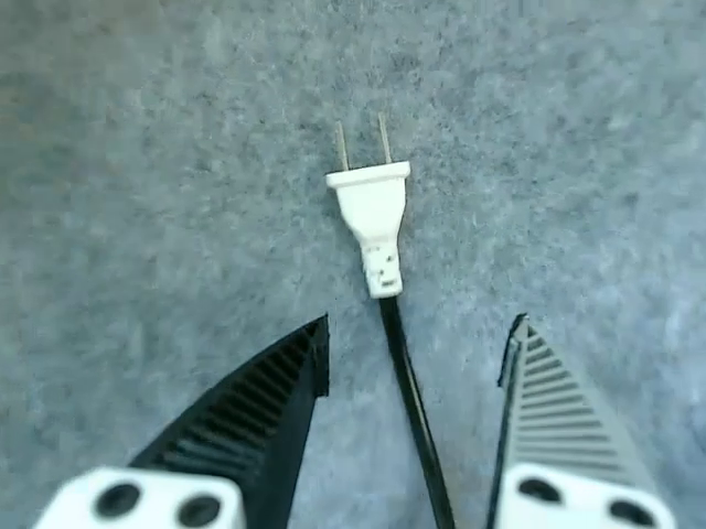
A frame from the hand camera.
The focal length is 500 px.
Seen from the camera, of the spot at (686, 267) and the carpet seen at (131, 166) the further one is the carpet seen at (131, 166).
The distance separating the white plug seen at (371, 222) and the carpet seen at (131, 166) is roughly eighty-six millimetres.
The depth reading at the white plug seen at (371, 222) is one hundred thirty-nine millimetres.
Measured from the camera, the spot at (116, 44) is one hundred sixty-seven millimetres away.
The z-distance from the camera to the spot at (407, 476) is one hundred fifty-three millimetres.
